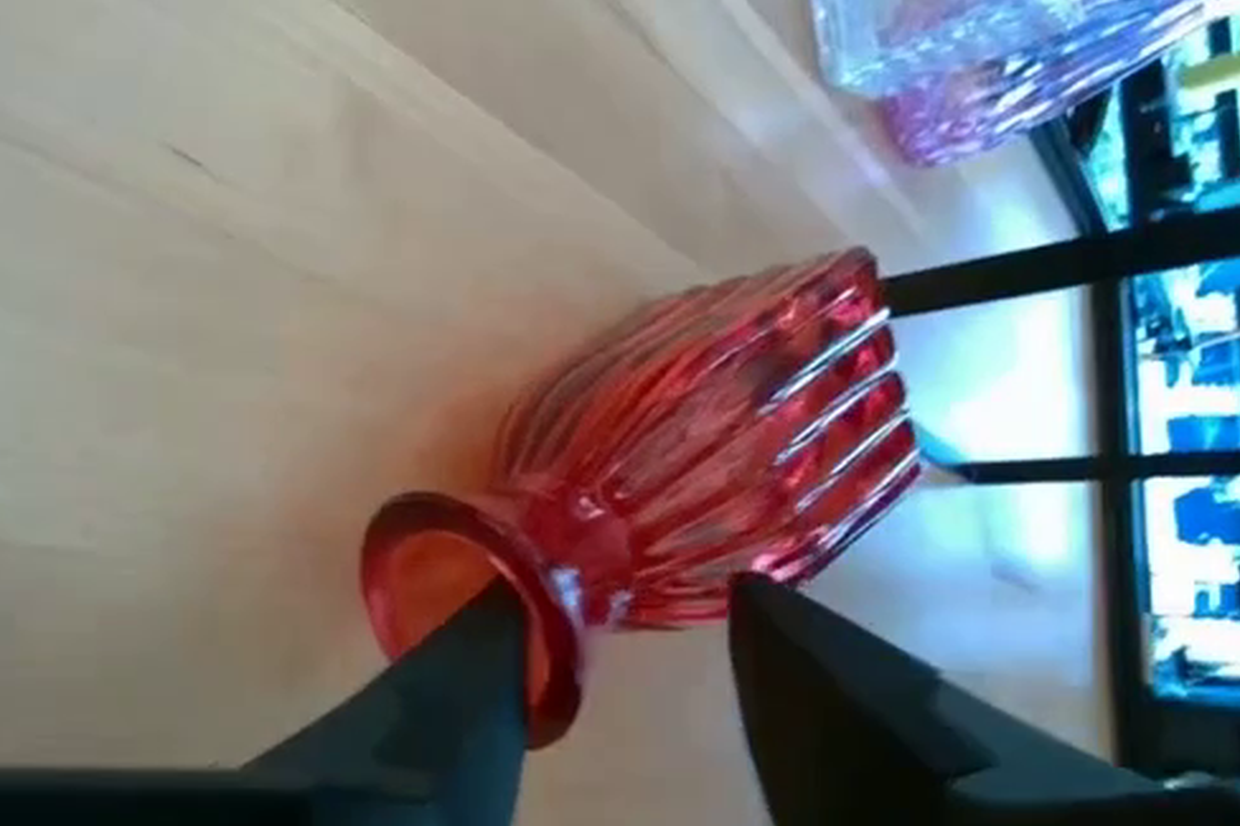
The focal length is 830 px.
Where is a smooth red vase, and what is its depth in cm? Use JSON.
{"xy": [705, 456], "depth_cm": 12.6}
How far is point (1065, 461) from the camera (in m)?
0.34
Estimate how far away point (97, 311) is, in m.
0.10
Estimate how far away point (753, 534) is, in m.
0.13
